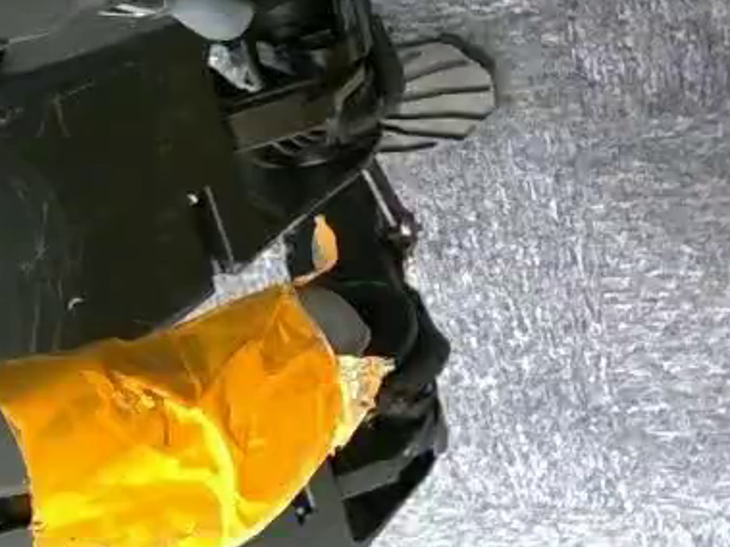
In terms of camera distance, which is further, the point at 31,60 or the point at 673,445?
the point at 673,445

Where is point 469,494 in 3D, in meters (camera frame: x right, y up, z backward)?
(0.127, -0.269, -1.042)

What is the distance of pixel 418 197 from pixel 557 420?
31.2 centimetres

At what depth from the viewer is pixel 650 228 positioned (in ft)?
2.501

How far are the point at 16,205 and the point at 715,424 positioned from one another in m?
0.818

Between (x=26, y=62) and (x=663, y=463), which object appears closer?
(x=26, y=62)

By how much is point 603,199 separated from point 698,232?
89mm

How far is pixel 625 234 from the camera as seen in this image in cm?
77.3

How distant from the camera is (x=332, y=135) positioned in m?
0.314

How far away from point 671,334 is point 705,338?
0.105 ft

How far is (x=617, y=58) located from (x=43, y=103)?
55.7cm

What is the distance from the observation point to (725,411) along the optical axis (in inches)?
33.96

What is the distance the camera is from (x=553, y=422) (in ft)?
3.073

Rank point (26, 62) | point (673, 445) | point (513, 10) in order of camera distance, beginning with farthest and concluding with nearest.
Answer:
point (673, 445)
point (513, 10)
point (26, 62)

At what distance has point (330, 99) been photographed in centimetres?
29.3

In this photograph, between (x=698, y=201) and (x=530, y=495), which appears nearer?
(x=698, y=201)

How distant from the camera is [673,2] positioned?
63.9 centimetres

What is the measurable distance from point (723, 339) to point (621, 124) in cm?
25.4

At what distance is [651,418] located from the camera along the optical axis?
0.896 m

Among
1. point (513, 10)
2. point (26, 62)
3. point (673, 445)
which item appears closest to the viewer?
point (26, 62)

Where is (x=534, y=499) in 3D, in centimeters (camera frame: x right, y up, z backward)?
(20.3, -27.0, -101.8)

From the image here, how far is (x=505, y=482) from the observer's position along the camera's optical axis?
101.3 centimetres

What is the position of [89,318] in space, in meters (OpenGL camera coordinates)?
(-0.084, -0.013, -0.252)
